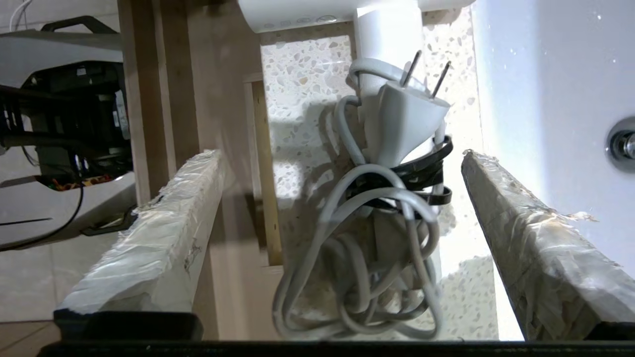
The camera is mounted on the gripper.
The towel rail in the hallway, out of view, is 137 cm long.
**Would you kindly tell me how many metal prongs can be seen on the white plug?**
Two

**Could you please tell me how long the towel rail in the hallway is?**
137 cm

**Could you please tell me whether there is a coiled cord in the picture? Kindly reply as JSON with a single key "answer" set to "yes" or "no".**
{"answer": "yes"}

**how far is it the hair dryer at pixel (387, 124) to the spot at (587, 57)
Answer in inches. Answer in a sentence.**
The distance of the hair dryer at pixel (387, 124) from the spot at (587, 57) is about 12 in.

**camera to the hair dryer at pixel (387, 124) distance pls
Answer in inches. Answer in a sentence.**
The z-distance from the camera to the hair dryer at pixel (387, 124) is 6 in.

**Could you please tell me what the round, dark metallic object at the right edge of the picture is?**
A sink drain

